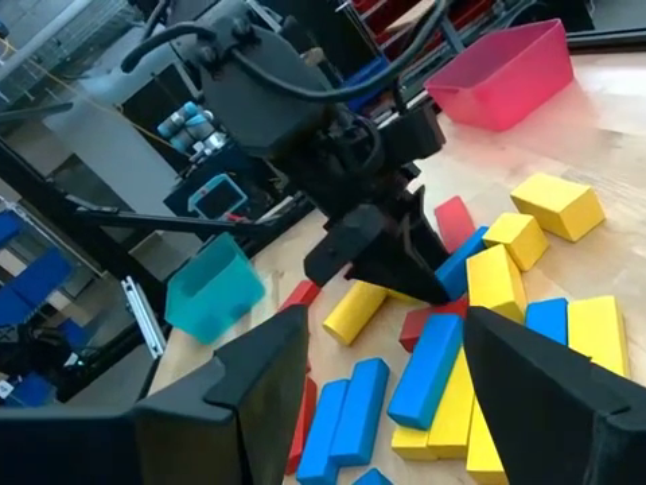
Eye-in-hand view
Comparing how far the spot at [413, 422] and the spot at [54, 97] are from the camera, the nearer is the spot at [413, 422].
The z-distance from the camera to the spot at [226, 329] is 60 centimetres.
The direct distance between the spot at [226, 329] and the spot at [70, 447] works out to 59 centimetres.
